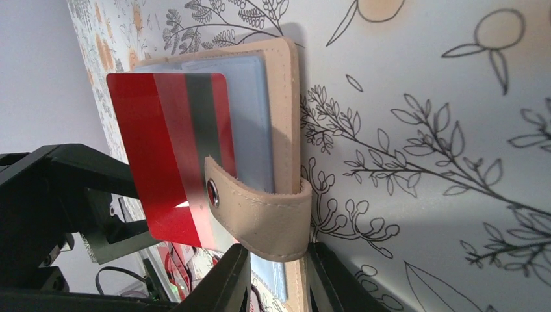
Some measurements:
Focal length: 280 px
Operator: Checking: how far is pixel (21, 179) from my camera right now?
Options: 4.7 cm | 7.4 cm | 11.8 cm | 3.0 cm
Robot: 11.8 cm
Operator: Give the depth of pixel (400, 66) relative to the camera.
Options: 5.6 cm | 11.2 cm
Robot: 5.6 cm
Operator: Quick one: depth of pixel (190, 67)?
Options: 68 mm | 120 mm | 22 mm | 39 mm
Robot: 120 mm
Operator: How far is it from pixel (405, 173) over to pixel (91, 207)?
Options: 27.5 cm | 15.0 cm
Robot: 15.0 cm
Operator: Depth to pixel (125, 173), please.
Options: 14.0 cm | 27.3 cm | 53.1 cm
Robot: 14.0 cm
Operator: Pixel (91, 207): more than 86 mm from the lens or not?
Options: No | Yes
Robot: Yes
